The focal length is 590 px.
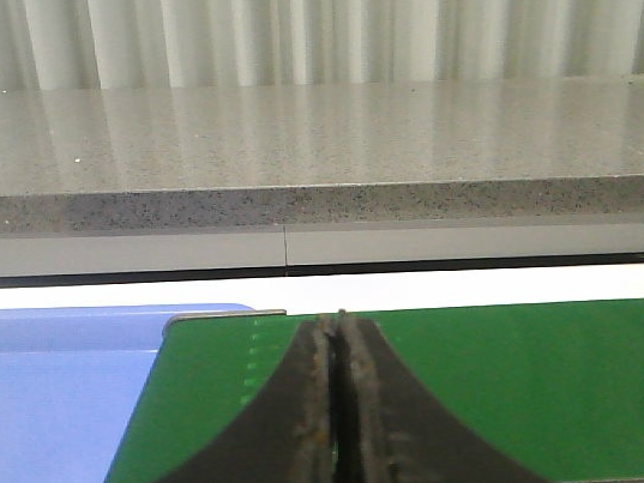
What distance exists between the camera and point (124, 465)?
10.40 inches

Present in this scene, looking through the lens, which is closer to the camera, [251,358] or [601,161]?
[251,358]

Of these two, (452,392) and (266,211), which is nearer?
(452,392)

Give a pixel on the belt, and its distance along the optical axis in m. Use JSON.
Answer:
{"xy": [487, 382], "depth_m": 0.310}

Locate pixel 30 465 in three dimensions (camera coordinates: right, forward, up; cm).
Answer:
(-16.6, 34.7, -12.8)

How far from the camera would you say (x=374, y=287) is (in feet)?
1.73

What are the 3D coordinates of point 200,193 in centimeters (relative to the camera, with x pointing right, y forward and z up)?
(-10.4, 50.9, 4.1)

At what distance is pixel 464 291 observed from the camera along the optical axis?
51.7cm

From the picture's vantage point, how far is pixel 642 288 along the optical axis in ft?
1.70

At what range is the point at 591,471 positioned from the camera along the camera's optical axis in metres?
0.26

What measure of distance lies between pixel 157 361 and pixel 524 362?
20.1cm

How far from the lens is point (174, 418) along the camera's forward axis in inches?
11.42

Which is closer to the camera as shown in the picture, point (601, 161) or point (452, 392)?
point (452, 392)

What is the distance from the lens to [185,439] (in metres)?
0.28

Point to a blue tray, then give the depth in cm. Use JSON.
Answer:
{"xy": [31, 406], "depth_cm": 39.0}

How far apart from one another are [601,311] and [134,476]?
0.28m

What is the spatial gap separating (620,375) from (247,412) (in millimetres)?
293

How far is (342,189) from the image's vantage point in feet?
1.68

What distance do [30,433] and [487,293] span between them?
1.184 feet
